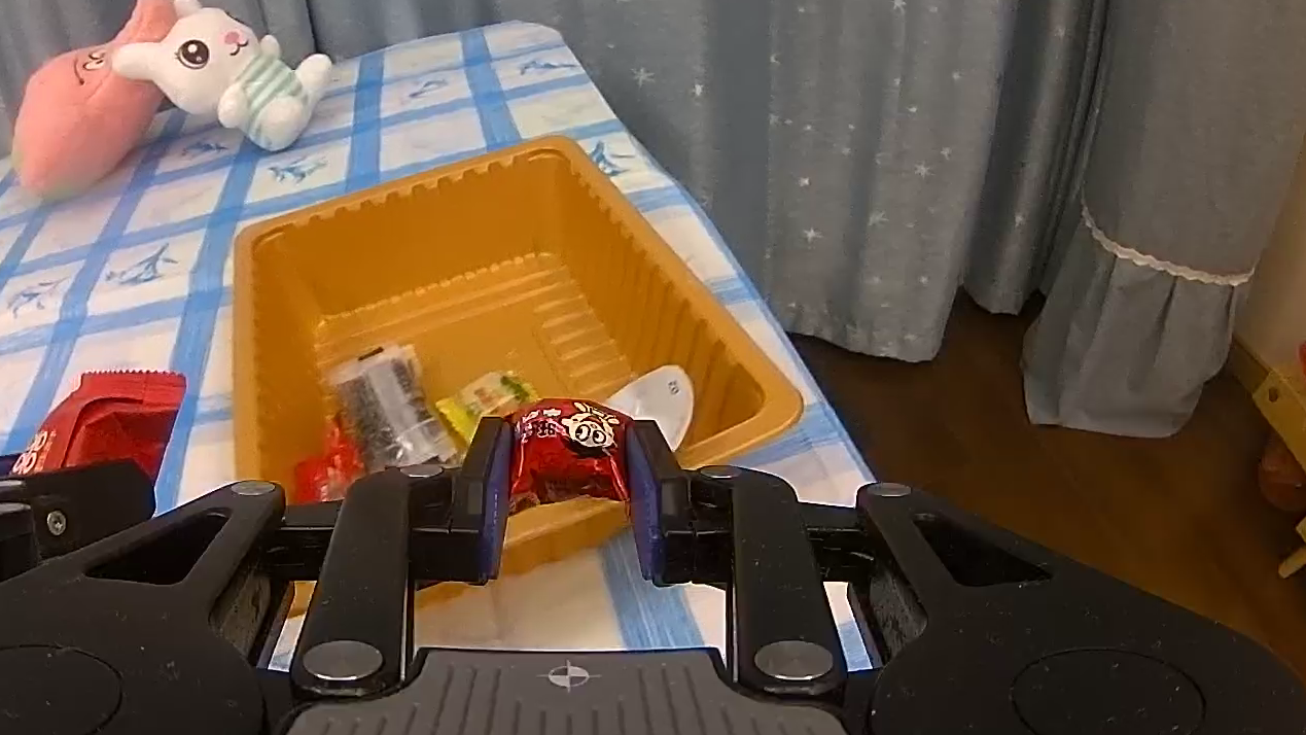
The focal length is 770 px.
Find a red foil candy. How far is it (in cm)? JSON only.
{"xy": [570, 449], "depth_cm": 13.2}
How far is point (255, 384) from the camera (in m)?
0.32
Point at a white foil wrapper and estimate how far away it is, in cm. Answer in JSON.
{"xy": [658, 392], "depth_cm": 26.4}
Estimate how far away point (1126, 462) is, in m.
1.06
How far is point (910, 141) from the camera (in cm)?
109.6
